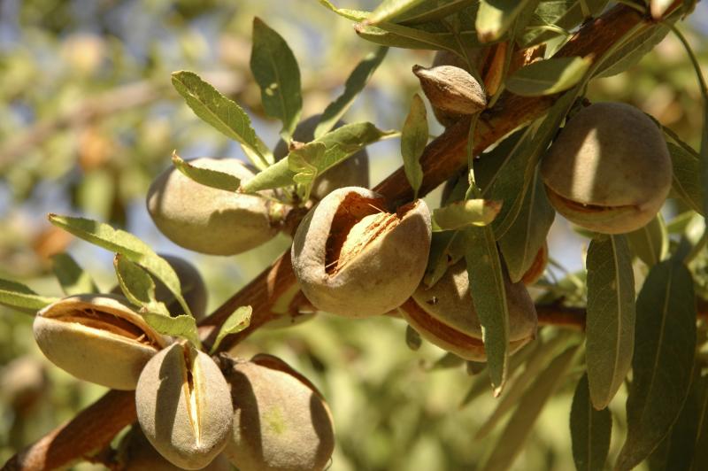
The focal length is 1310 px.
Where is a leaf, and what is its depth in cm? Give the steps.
Position in the image: (610, 318)
Opposite edges: (606, 406), (611, 236)
Span in the image = sqrt((611 - 606)^2 + (406 - 236)^2) = 170 px
Physical span ≈ 4.8 cm
Distance from the camera = focal length * physical span / span in the image = 1310 * 4.8 / 170 = 37.0 cm
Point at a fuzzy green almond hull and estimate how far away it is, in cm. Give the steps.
Position in the image: (96, 339)
Opposite edges: (34, 320), (153, 355)
Span in the image = sqrt((153 - 34)^2 + (355 - 320)^2) = 124 px
Physical span ≈ 3.6 cm
Distance from the camera = focal length * physical span / span in the image = 1310 * 3.6 / 124 = 38.0 cm
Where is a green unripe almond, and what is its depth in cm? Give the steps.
Position in the image: (361, 252)
Opposite edges: (296, 272), (430, 231)
Span in the image = sqrt((430 - 296)^2 + (272 - 231)^2) = 140 px
Physical span ≈ 3.7 cm
Distance from the camera = focal length * physical span / span in the image = 1310 * 3.7 / 140 = 34.6 cm
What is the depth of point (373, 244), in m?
0.345
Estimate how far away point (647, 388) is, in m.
0.397
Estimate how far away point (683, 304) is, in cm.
41.2
